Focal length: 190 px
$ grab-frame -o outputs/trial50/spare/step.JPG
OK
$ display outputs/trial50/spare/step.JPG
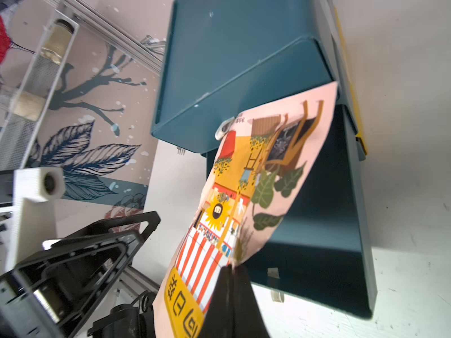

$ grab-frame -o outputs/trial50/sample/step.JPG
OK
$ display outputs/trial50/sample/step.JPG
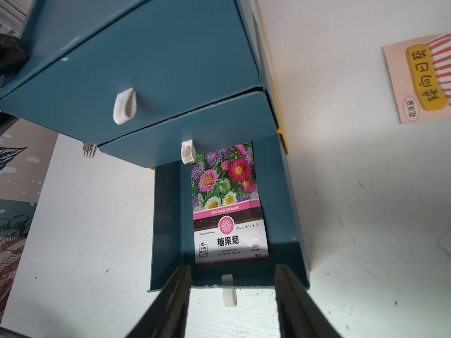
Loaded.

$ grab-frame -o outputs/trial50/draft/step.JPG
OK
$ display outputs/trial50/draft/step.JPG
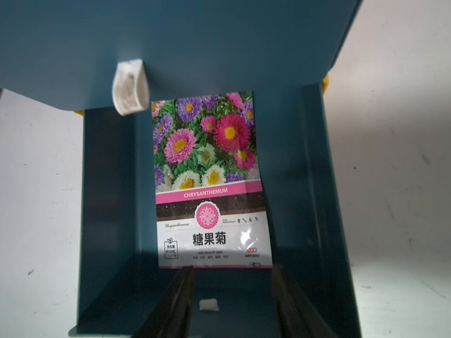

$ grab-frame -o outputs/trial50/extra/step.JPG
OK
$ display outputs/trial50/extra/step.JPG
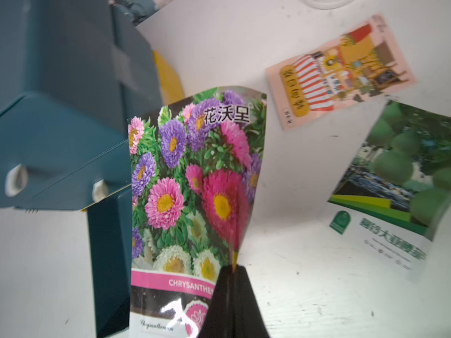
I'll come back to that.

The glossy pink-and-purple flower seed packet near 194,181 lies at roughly 116mm from the camera.
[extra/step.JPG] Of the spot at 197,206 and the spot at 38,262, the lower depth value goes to the spot at 197,206.
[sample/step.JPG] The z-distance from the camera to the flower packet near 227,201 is 282mm.
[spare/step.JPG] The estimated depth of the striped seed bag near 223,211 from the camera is 128mm.
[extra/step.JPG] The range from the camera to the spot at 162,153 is 132mm.
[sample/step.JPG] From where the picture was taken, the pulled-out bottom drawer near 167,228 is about 278mm away.
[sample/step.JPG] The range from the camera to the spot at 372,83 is 249mm.
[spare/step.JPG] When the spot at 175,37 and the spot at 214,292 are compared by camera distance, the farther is the spot at 175,37.
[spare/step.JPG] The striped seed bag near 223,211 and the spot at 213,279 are 38mm apart.
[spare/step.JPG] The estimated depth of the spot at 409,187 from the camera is 223mm.
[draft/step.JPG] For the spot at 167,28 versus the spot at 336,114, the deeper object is the spot at 336,114.
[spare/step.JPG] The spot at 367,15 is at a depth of 305mm.
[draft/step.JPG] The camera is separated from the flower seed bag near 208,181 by 189mm.
